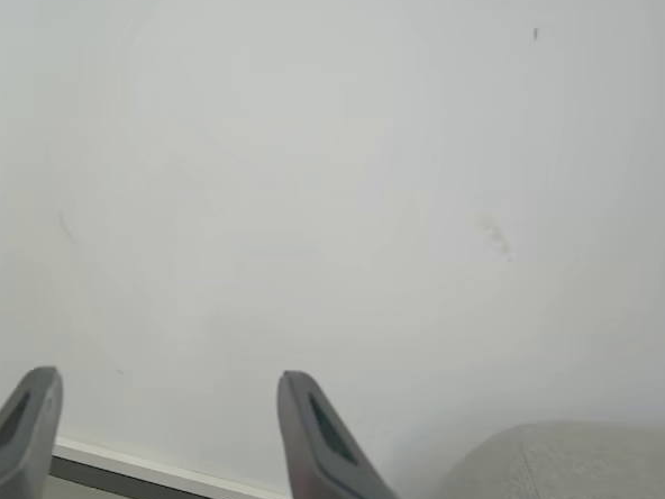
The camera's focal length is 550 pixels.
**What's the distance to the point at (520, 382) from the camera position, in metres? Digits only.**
0.597

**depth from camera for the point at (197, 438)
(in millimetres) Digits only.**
636

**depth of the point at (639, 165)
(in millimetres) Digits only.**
536

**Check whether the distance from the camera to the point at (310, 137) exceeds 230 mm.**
yes

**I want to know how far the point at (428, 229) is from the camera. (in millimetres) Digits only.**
555

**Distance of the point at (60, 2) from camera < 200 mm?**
no

